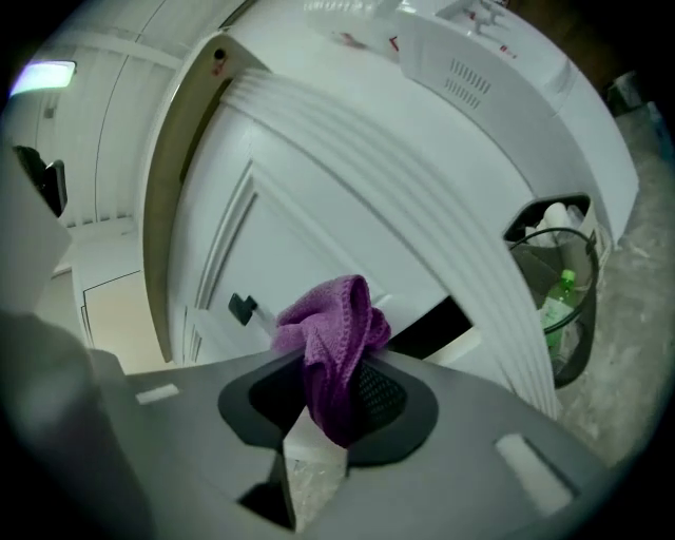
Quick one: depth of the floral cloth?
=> Not in view.
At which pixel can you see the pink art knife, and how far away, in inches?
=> No pink art knife in this image.
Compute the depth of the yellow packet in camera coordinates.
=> Not in frame.
In this photo, does the point at (474, 276) lie less than 2.2 inches from the point the shot was taken from? Return a boolean.
=> False
